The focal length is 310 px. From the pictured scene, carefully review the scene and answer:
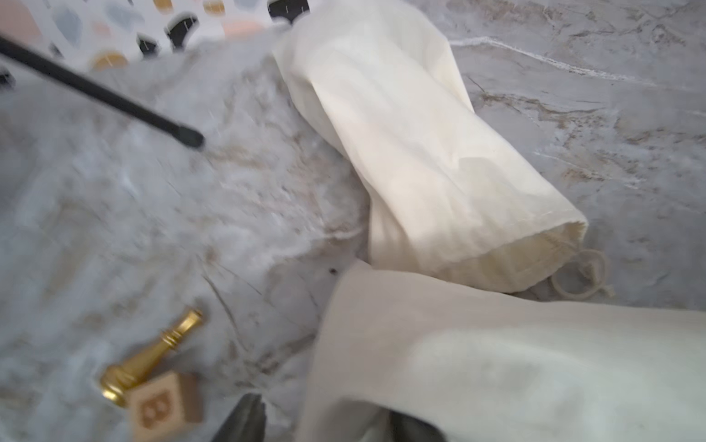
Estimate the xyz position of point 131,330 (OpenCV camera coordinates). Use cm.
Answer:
(-16.4, 7.6, 21.3)

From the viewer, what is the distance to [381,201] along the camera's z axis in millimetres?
218

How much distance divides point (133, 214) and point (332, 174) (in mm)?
181

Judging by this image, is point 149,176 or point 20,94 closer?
point 149,176

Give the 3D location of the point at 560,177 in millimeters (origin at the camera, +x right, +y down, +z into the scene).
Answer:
(183, -36, 290)

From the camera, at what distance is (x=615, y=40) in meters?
0.389

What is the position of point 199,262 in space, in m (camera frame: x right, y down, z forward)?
(-0.126, 0.032, 0.240)

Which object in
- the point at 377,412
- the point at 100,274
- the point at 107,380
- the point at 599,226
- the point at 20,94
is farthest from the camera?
the point at 20,94

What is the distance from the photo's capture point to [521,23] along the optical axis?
0.403 m

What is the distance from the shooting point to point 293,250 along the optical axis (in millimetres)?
247

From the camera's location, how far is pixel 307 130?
0.311 metres

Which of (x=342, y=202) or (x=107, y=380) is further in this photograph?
(x=342, y=202)

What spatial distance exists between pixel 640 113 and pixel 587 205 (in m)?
0.133

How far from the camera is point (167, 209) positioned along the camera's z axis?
0.861ft

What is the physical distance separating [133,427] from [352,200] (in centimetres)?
20.8

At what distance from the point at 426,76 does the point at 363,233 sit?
118 millimetres

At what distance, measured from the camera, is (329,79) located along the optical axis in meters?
0.216

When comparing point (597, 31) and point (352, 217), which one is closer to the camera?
point (352, 217)

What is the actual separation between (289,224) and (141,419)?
15.6 cm

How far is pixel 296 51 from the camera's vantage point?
9.29 inches

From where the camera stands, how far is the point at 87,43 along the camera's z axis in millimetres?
361

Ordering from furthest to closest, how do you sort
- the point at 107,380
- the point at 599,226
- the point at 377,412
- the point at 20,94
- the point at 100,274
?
the point at 20,94 > the point at 599,226 > the point at 100,274 > the point at 107,380 > the point at 377,412

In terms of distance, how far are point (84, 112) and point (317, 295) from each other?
0.328m
